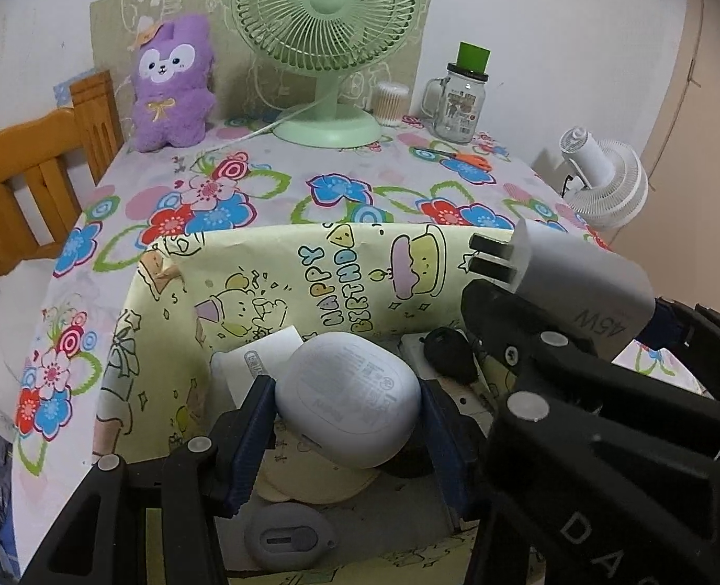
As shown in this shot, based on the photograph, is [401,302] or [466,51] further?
[466,51]

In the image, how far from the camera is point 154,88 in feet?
1.03

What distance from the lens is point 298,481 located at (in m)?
0.14

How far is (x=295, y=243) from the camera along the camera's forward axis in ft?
0.45

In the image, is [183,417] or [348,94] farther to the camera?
[348,94]

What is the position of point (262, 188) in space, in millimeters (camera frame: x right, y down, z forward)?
(-106, -114, 329)

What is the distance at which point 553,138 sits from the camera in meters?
0.73

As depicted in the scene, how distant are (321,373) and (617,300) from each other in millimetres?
102

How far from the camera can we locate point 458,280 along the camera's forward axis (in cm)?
17.5

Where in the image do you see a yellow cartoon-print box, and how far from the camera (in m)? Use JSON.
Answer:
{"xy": [288, 269], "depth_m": 0.145}

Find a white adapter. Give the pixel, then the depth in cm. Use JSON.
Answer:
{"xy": [581, 279], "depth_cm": 8.0}

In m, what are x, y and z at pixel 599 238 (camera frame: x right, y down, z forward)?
(0.371, -0.085, 0.392)

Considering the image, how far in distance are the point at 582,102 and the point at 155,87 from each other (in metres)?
1.02

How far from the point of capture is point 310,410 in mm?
98

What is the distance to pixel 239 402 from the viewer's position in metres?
0.14

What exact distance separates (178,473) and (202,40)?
52.4 cm

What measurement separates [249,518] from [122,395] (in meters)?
0.10

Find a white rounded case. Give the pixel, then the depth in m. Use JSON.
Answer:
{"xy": [346, 395], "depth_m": 0.101}

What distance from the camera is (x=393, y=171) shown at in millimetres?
392

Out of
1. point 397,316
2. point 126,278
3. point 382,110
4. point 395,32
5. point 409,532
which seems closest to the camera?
point 409,532
